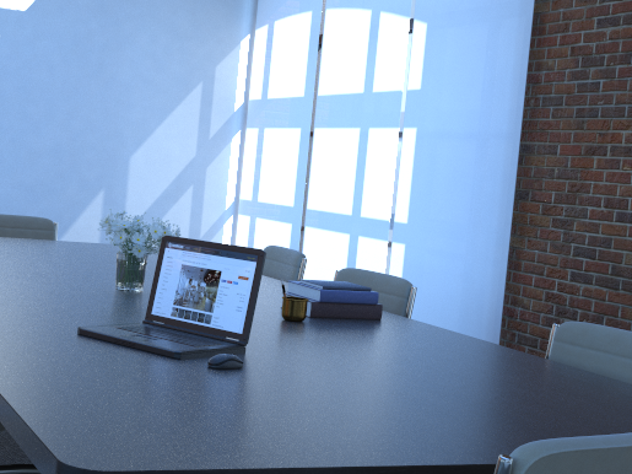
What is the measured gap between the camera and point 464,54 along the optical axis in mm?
6703

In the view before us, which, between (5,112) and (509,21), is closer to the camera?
(509,21)

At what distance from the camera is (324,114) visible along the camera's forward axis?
27.0ft

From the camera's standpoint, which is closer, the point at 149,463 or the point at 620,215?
the point at 149,463

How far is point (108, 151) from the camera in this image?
29.7ft

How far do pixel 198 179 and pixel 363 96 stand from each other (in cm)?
224

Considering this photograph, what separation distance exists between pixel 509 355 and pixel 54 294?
1552mm

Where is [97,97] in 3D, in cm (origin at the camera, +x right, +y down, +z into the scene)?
(-183, -117, 895)

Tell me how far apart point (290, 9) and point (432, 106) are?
2.35m

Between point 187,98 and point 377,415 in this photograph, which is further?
point 187,98

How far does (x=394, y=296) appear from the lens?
4.56 m

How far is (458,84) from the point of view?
6741 mm

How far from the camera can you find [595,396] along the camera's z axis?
2.89 m

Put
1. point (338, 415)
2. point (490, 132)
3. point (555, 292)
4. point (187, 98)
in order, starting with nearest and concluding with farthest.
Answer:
point (338, 415) → point (555, 292) → point (490, 132) → point (187, 98)

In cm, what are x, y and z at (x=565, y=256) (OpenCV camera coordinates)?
(131, 10, 593)

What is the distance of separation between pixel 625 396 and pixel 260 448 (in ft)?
4.39

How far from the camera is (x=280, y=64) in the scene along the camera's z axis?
8969 mm

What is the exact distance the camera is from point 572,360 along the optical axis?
11.7 ft

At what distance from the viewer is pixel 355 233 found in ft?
25.3

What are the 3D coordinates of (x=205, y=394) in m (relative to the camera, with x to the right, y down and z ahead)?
(-0.24, 0.34, 2.35)

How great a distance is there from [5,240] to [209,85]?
3.90 m

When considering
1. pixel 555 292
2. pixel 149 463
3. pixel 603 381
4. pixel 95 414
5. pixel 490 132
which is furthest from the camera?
pixel 490 132

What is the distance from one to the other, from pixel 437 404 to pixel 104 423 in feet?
2.81
